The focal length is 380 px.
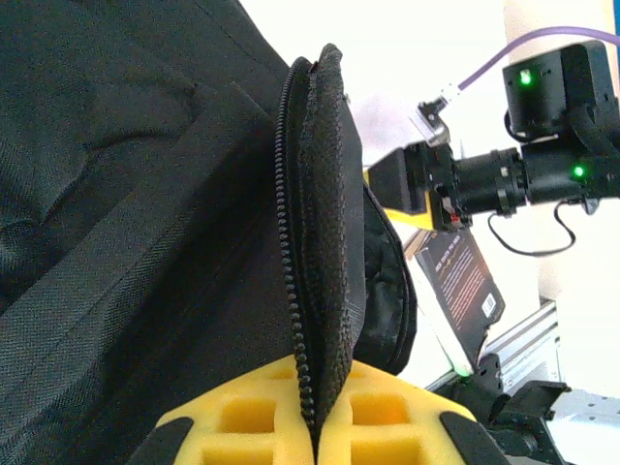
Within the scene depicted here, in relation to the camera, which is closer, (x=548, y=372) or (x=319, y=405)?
(x=319, y=405)

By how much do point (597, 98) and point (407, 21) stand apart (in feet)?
0.969

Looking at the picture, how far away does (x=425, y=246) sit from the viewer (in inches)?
18.98

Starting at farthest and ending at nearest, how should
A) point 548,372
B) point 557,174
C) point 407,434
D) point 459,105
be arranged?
point 548,372 > point 459,105 > point 557,174 > point 407,434

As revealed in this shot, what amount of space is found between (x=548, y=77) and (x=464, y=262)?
296 millimetres

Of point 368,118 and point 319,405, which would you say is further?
point 368,118

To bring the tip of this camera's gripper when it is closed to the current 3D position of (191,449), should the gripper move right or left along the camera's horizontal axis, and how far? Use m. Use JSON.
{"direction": "left", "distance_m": 0.019}

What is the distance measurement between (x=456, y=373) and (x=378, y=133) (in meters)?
0.353

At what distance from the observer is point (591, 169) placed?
28.7 cm

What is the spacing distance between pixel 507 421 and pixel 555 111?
35.4 cm

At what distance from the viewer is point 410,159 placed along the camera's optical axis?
34.3 centimetres

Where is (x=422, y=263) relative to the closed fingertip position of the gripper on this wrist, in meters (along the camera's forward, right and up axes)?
(0.380, 0.138, -0.004)

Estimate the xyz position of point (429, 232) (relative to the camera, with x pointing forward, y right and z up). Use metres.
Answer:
(0.490, 0.153, -0.001)

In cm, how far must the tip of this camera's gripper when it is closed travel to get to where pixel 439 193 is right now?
28.6

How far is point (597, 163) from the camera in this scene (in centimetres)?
28.3

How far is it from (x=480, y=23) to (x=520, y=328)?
500 mm

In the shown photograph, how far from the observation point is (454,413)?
64 millimetres

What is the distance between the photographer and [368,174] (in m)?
0.356

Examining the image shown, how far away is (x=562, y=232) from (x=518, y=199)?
437mm

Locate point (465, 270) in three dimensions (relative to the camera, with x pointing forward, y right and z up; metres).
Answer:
(0.537, 0.219, -0.055)

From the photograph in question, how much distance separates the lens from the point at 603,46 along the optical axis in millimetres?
282

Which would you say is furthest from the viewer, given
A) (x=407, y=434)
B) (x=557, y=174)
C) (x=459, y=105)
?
(x=459, y=105)

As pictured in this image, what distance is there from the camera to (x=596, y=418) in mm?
384

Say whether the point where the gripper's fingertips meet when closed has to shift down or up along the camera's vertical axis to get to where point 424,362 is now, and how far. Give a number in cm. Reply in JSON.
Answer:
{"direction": "down", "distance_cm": 14.0}

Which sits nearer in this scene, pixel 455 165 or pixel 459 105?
pixel 455 165

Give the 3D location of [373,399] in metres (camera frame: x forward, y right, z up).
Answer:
(0.072, 0.012, -0.032)

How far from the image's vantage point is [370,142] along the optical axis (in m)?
0.456
